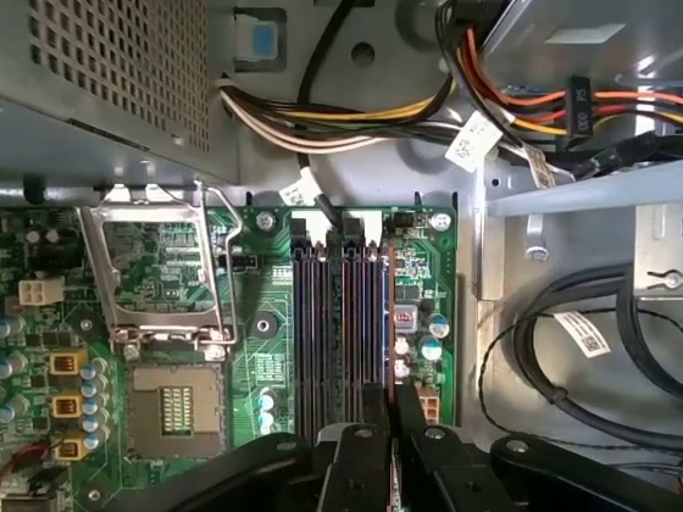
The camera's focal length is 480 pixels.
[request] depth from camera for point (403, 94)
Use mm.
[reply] about 206 millimeters
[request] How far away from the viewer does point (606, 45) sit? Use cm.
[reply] about 14.6 centimeters
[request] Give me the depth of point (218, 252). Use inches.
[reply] about 7.5 inches
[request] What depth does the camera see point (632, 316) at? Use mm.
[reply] about 186 millimeters
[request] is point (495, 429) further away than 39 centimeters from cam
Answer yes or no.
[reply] no
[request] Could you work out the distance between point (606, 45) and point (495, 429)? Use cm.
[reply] about 15.9 centimeters
